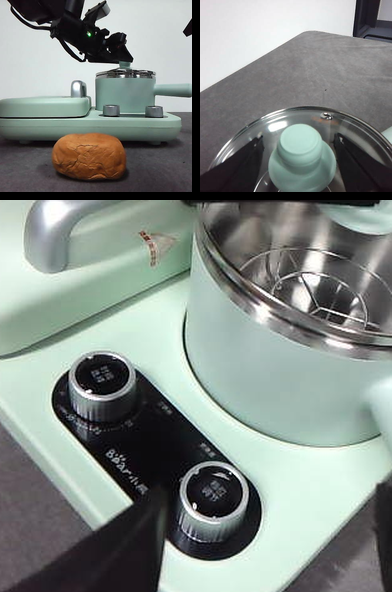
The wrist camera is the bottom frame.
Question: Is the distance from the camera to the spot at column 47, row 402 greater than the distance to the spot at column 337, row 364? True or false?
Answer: True

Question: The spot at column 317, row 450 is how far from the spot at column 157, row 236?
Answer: 16.3 cm

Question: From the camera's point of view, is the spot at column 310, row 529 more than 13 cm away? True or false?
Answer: True

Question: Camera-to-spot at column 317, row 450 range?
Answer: 30.9 cm

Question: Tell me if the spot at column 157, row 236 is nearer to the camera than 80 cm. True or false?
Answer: True

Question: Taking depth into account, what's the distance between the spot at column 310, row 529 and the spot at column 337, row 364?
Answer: 8.8 cm

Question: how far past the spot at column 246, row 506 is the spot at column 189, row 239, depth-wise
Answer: 9.1 cm

